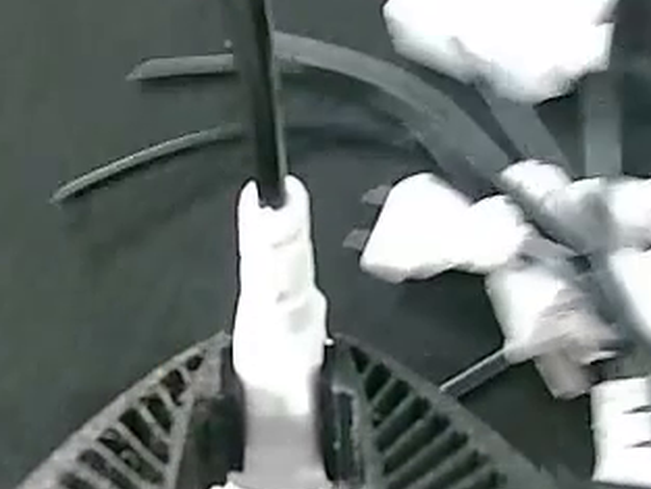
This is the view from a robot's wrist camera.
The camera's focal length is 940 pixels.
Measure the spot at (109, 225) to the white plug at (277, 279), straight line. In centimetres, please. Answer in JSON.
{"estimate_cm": 16.5}
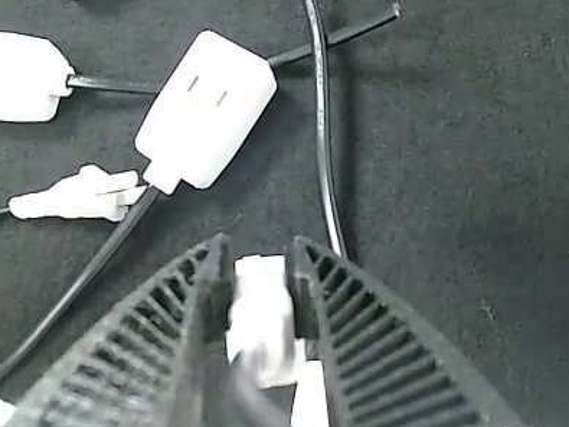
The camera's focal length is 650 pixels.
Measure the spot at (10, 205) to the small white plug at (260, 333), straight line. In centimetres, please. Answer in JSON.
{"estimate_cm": 15.6}
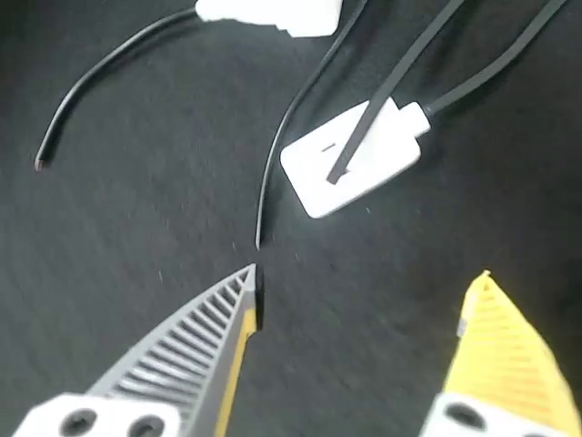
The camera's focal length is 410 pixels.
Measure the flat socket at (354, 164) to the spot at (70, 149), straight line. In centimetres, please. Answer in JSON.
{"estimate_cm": 14.6}
